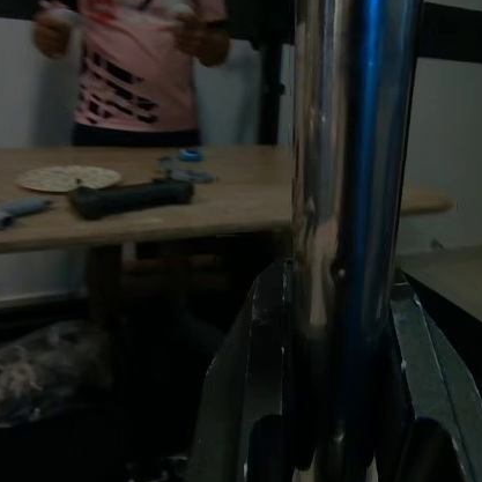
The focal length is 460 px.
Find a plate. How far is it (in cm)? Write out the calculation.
Location: (52, 178)
Edge pixels: (16, 179), (120, 179)
Span in pixels = 120 - 16 = 104 px
Actual span ≈ 17.0 cm
Depth = focal length × actual span / span in pixels = 460 × 17.0 / 104 = 75.2 cm
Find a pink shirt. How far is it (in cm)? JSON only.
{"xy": [136, 88], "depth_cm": 105.7}
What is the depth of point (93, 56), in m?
1.049
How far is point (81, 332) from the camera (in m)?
1.192
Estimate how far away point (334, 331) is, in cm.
7.1
